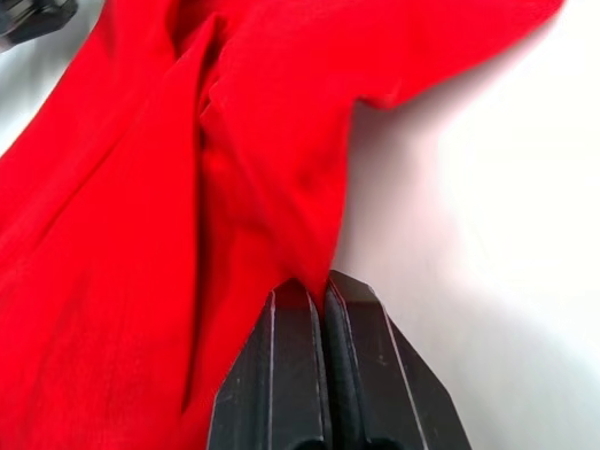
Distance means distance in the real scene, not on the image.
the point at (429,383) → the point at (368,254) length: 48 mm.
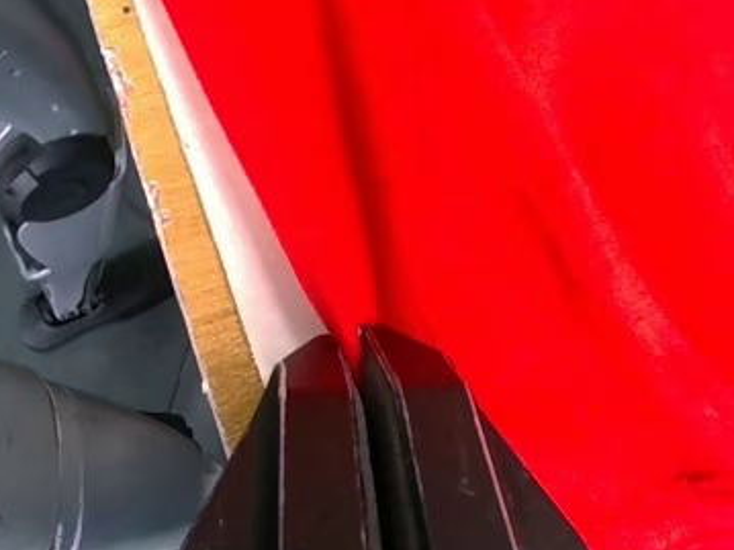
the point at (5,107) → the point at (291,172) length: 415 mm.
